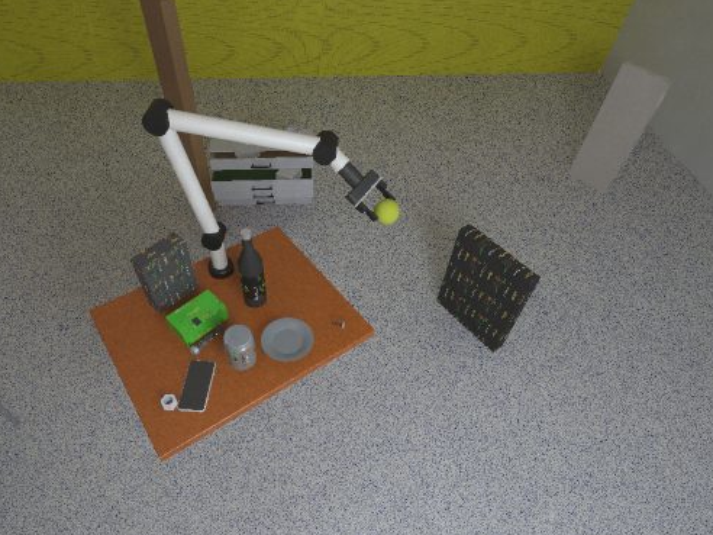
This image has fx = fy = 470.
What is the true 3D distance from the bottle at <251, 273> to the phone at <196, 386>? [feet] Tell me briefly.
Looks like 1.2 feet.
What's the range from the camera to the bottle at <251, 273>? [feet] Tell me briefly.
I'd estimate 4.6 feet.
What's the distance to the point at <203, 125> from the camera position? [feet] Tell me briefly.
Roughly 4.0 feet from the viewpoint.
